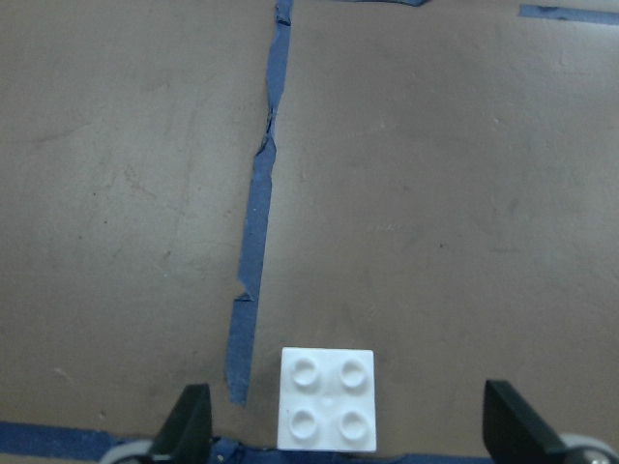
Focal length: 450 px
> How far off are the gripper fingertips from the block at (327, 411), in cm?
1.5 centimeters
